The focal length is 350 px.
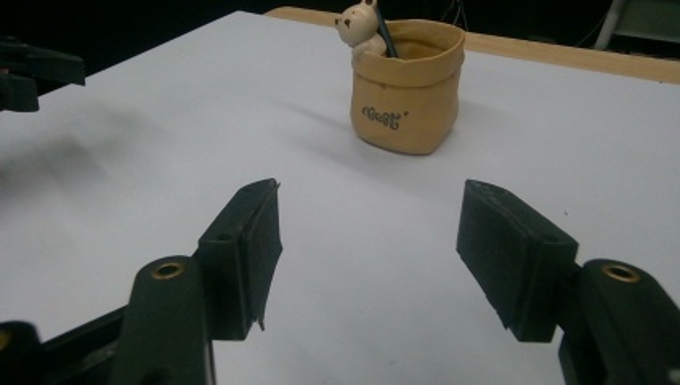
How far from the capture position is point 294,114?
0.34 metres

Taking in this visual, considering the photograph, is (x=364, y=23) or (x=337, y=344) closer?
(x=337, y=344)

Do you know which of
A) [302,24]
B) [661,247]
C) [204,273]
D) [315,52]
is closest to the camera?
[204,273]

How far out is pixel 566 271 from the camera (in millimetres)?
69

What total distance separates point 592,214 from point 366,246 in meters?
0.14

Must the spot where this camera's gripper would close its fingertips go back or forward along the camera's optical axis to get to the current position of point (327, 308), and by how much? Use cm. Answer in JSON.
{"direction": "forward", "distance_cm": 7.6}

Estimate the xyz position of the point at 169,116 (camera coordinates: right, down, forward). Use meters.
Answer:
(-0.182, -0.081, 0.372)

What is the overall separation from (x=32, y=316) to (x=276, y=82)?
11.59 inches

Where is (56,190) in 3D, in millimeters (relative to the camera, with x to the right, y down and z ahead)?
(-246, -2, 301)

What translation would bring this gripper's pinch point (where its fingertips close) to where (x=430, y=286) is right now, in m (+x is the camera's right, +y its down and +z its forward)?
(0.041, 0.045, 0.076)

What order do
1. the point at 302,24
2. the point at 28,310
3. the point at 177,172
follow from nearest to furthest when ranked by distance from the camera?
the point at 28,310 → the point at 177,172 → the point at 302,24

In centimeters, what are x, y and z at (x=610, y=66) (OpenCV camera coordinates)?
(28.4, -13.2, 36.3)

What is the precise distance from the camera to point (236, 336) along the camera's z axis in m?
0.07

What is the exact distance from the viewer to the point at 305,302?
0.632ft

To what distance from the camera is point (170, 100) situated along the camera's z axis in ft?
1.31

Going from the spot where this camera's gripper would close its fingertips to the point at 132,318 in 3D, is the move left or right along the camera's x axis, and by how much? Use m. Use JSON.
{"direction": "left", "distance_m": 0.042}

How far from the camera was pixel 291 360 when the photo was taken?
17.1 cm

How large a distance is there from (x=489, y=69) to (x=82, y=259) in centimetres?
38.6

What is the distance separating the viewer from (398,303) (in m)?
0.18

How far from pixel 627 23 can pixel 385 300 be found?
1.65 metres

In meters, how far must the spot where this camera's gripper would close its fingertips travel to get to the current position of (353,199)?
0.13

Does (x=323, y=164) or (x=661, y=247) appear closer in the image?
(x=661, y=247)

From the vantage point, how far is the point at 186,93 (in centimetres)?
40.5

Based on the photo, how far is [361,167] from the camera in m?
0.27

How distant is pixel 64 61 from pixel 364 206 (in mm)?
277

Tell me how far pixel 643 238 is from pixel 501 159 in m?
0.09

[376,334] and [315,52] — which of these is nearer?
[376,334]
